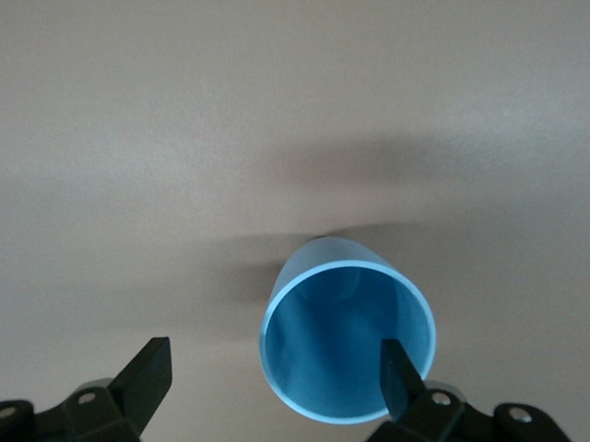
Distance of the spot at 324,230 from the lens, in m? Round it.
0.25
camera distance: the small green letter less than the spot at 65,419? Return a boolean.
no small green letter in this image
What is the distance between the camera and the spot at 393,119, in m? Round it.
0.24
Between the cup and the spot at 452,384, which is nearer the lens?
cup
